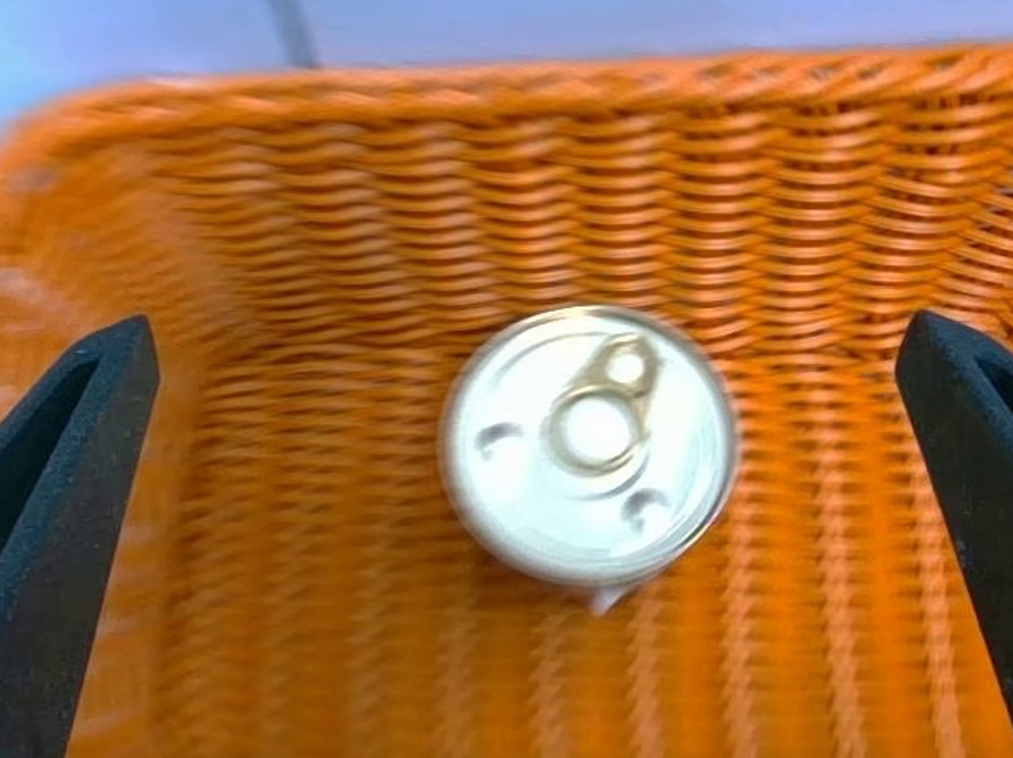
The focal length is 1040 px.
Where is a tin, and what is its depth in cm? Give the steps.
Location: (592, 420)
Edge pixels: (485, 547), (691, 341)
Size in pixels = sqrt((691 - 485)^2 + (547 - 341)^2) = 291 px
Actual size ≈ 7.0 cm
Distance from the camera = focal length * actual size / size in pixels = 1040 * 7.0 / 291 = 25.0 cm
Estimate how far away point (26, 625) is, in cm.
8.3
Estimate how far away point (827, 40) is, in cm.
23.0
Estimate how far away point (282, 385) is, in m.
0.301
